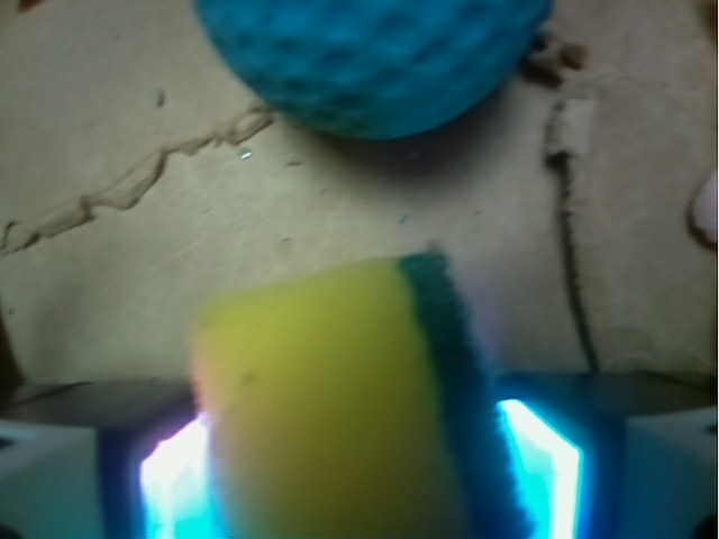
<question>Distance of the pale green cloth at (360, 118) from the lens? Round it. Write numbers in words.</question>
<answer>pale green cloth not found</answer>
<question>please estimate depth for the blue ball at (371, 56)
Round it. Write numbers in words.</question>
<answer>three centimetres</answer>
